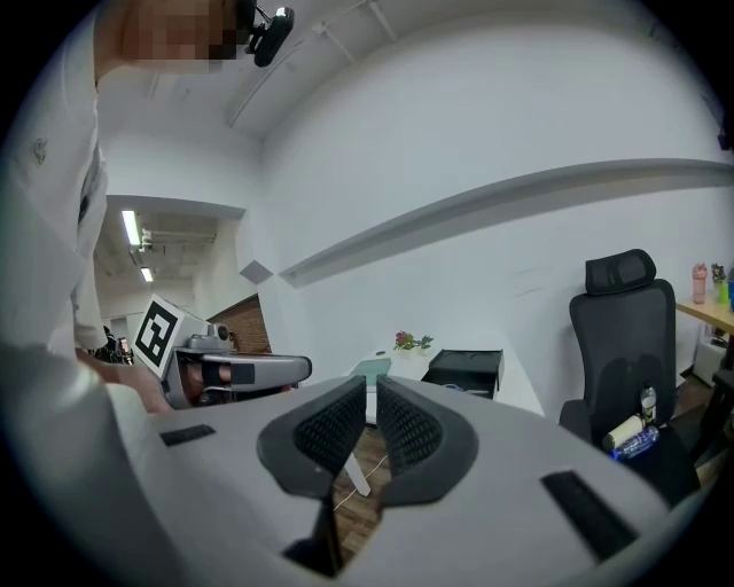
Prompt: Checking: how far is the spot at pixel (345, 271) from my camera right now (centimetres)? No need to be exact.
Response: 114 centimetres.

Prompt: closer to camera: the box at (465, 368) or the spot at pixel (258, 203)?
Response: The box at (465, 368).

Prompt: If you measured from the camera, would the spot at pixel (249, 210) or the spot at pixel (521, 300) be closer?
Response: The spot at pixel (521, 300).

